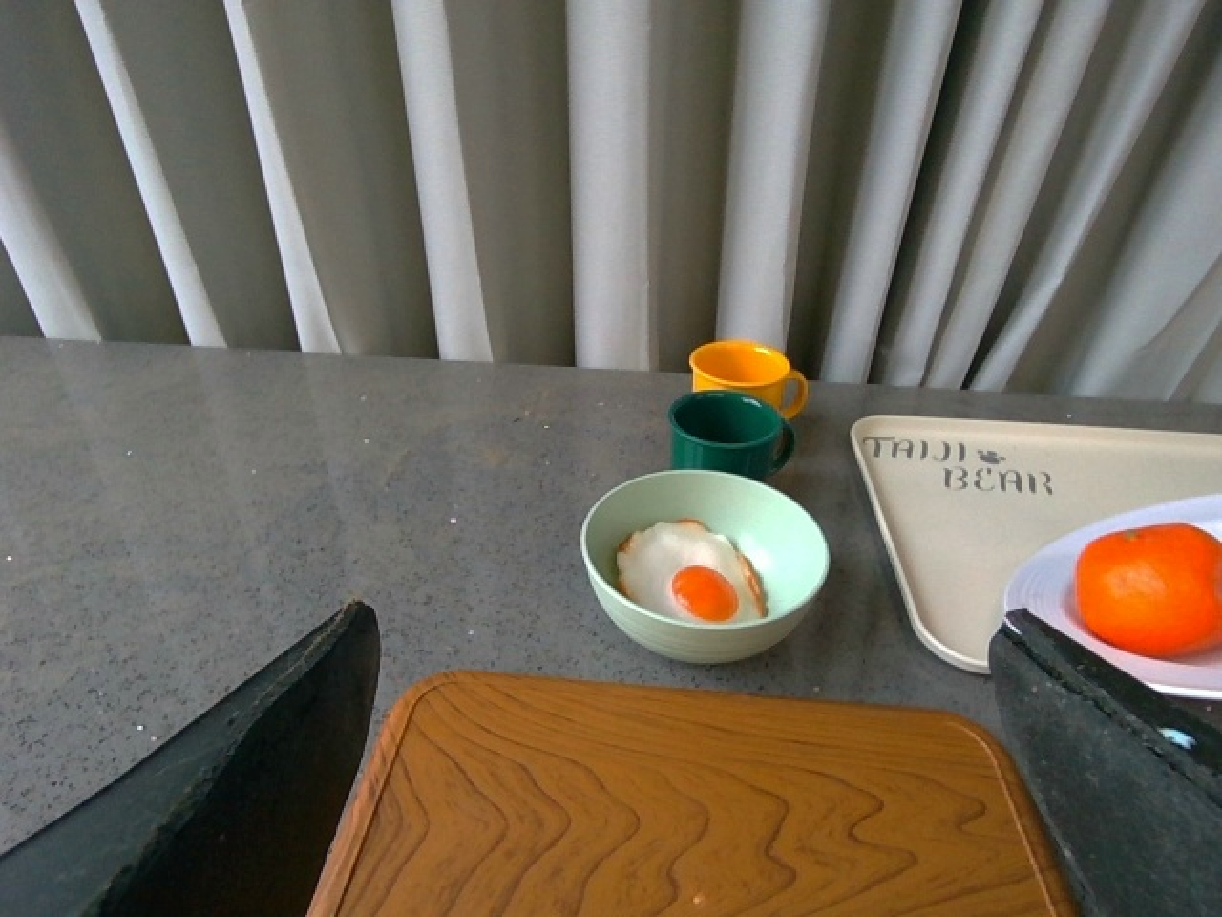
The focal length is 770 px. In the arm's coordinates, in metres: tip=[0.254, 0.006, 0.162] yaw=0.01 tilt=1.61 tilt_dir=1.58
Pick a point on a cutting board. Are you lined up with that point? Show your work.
Cutting board: at (516, 793)
Spot straight below the gripper: below the image
Error right in the image ≈ -0.041 m
Error up in the image ≈ 0.139 m
Image right, in the arm's axes = (cos(yaw), sin(yaw)) = (cos(0.01), sin(0.01)) = (1.000, 0.010)
Image up, in the arm's axes = (-sin(yaw), cos(yaw)) = (-0.010, 1.000)
Move = error right × image right + error up × image up = -0.041 × (1.000, 0.010) + 0.139 × (-0.010, 1.000) = (-0.042, 0.139) m
Target = tip + move = (0.254, 0.006) + (-0.042, 0.139) = (0.212, 0.145) m
Length of the move = √((-0.042)² + 0.139²) = 0.145 m
Lined up (within 0.02 m)? 0.145 ≥ 0.02, so no
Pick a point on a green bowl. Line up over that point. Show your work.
Green bowl: at (778, 535)
Spot straight below the gripper: below the image
Error right in the image ≈ 0.095 m
Error up in the image ≈ 0.288 m
Image right, in the arm's axes = (cos(yaw), sin(yaw)) = (cos(0.01), sin(0.01)) = (1.000, 0.010)
Image up, in the arm's axes = (-sin(yaw), cos(yaw)) = (-0.010, 1.000)
Move = error right × image right + error up × image up = 0.095 × (1.000, 0.010) + 0.288 × (-0.010, 1.000) = (0.092, 0.289) m
Target = tip + move = (0.254, 0.006) + (0.092, 0.289) = (0.346, 0.295) m
Length of the move = √(0.092² + 0.289²) = 0.303 m
Lined up already (within 0.02 m)? 0.303 ≥ 0.02, so no
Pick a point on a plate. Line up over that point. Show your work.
Plate: at (1041, 587)
Spot straight below the gripper: below the image
Error right in the image ≈ 0.259 m
Error up in the image ≈ 0.287 m
Image right, in the arm's axes = (cos(yaw), sin(yaw)) = (cos(0.01), sin(0.01)) = (1.000, 0.010)
Image up, in the arm's axes = (-sin(yaw), cos(yaw)) = (-0.010, 1.000)
Move = error right × image right + error up × image up = 0.259 × (1.000, 0.010) + 0.287 × (-0.010, 1.000) = (0.256, 0.290) m
Target = tip + move = (0.254, 0.006) + (0.256, 0.290) = (0.510, 0.296) m
Length of the move = √(0.256² + 0.290²) = 0.387 m
Lined up already (within 0.02 m)? 0.387 ≥ 0.02, so no
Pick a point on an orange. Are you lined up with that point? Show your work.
Orange: at (1148, 583)
Spot straight below the gripper: below the image
Error right in the image ≈ 0.273 m
Error up in the image ≈ 0.233 m
Image right, in the arm's axes = (cos(yaw), sin(yaw)) = (cos(0.01), sin(0.01)) = (1.000, 0.010)
Image up, in the arm's axes = (-sin(yaw), cos(yaw)) = (-0.010, 1.000)
Move = error right × image right + error up × image up = 0.273 × (1.000, 0.010) + 0.233 × (-0.010, 1.000) = (0.271, 0.236) m
Target = tip + move = (0.254, 0.006) + (0.271, 0.236) = (0.525, 0.242) m
Length of the move = √(0.271² + 0.236²) = 0.359 m
Lined up (within 0.02 m)? 0.359 ≥ 0.02, so no
